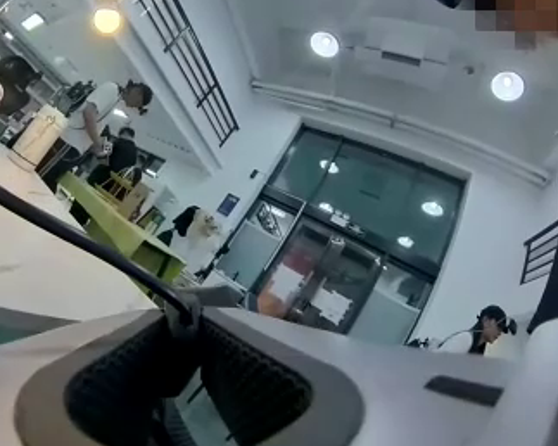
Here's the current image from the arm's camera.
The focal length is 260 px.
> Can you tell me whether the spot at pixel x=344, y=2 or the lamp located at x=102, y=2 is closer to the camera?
lamp located at x=102, y=2
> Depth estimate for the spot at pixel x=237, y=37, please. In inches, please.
179.9
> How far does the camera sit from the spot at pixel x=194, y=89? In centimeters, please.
413.5
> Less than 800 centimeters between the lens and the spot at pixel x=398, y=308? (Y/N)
Y
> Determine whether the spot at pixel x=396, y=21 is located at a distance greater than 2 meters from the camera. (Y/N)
Y
